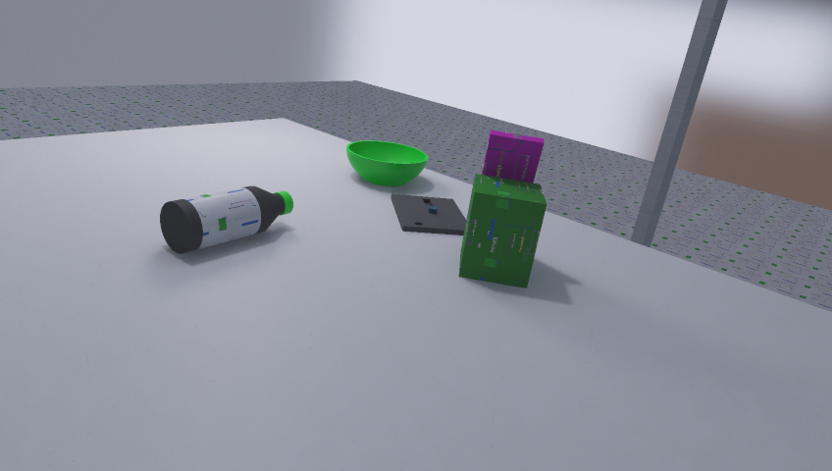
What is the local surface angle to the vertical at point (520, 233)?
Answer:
0 deg
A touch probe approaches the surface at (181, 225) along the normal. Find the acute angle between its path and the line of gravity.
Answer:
90 deg
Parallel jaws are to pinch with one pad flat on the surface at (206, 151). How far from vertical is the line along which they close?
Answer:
0 deg
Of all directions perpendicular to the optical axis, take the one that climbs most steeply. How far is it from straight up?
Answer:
22 deg
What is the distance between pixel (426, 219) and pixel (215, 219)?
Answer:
30.5 centimeters
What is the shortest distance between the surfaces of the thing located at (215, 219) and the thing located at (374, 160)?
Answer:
21.2 centimeters
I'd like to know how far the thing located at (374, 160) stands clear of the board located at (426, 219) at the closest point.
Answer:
4.1 centimeters
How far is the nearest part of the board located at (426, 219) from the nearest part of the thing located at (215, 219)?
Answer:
15.0 centimeters
